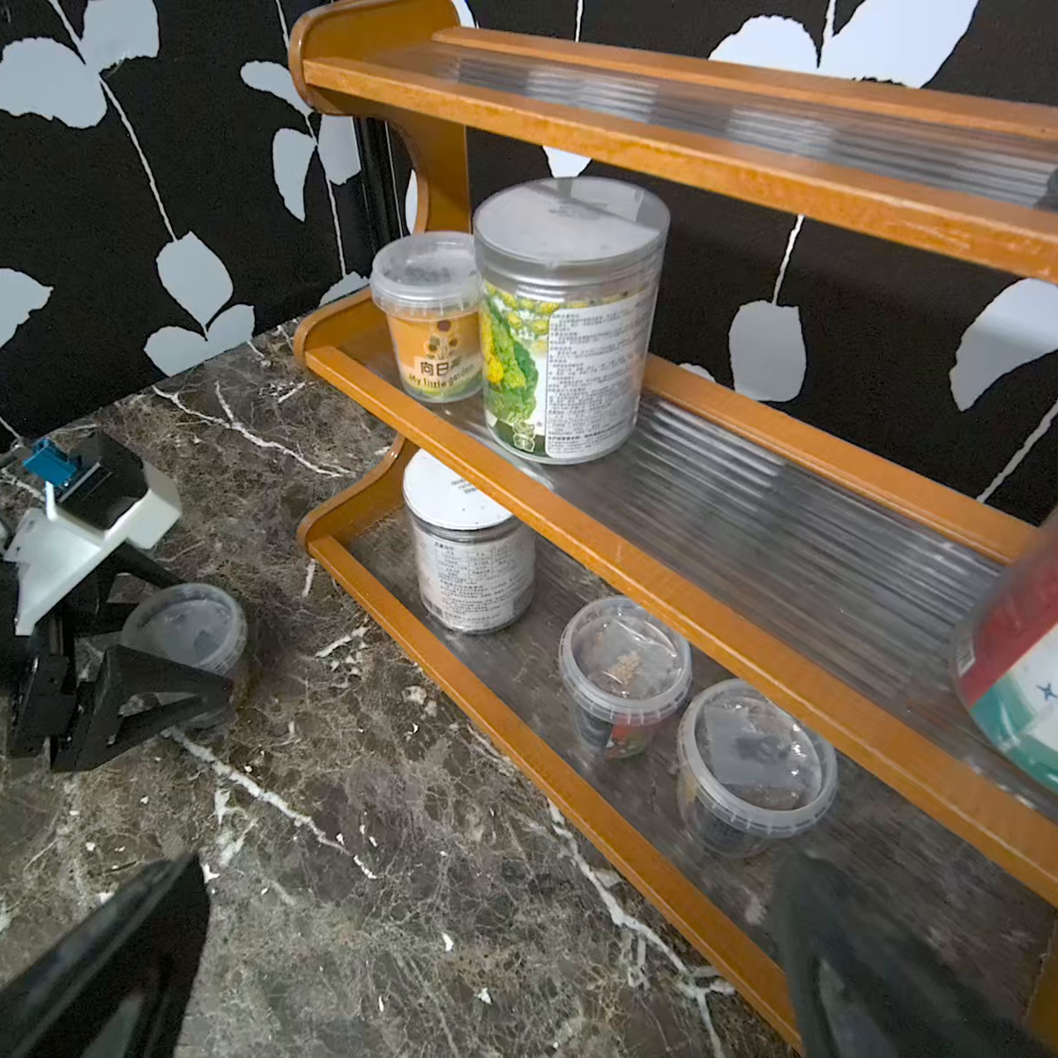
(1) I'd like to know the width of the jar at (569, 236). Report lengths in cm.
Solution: 7.7 centimetres
